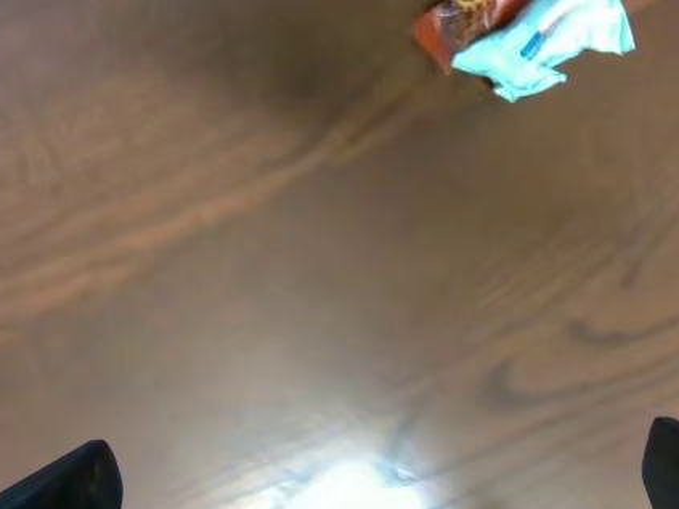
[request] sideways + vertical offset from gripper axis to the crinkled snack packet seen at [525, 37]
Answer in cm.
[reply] right 10.2 cm, up 7.9 cm
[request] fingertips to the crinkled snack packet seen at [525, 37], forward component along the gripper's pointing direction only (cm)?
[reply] roughly 30.8 cm
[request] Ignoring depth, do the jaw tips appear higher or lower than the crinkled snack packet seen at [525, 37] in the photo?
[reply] lower
